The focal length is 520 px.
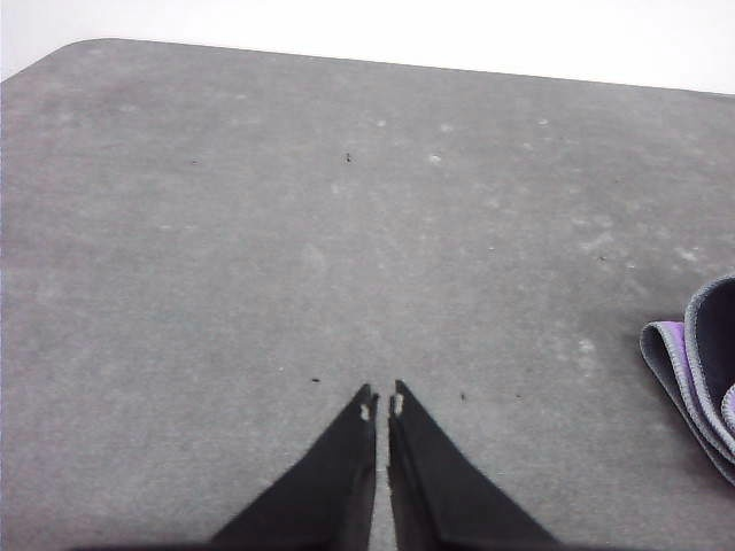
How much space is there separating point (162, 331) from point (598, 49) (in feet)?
2.10

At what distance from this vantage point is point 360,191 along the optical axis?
0.41 meters

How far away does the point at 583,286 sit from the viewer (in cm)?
34.0

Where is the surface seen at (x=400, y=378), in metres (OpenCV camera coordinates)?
(0.009, 0.052, 0.263)

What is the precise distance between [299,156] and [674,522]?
36.3cm

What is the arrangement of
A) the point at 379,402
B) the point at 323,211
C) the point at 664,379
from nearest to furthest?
the point at 379,402 < the point at 664,379 < the point at 323,211

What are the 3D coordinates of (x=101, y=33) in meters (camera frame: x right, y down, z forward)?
(-0.350, -0.301, 0.653)

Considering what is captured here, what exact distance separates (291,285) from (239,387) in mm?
80

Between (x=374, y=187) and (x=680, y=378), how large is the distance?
0.825ft

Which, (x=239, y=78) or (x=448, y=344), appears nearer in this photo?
(x=448, y=344)

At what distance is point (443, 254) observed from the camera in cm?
35.4

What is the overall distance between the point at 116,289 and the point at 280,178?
16.2 cm

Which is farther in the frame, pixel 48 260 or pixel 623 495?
pixel 48 260

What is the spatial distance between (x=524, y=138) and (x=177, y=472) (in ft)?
1.46

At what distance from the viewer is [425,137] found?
0.51 m

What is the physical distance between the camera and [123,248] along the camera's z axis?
0.33 m

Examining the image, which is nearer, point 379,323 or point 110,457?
point 110,457

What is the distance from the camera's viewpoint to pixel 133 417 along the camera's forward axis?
23.2cm

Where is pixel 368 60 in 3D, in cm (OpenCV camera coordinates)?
(-1.9, -27.7, 67.7)

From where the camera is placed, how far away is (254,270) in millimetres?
321

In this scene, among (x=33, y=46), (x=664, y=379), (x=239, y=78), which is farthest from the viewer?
(x=33, y=46)

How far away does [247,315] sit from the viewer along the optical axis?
28.9 cm

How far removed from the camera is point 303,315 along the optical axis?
29.3 centimetres
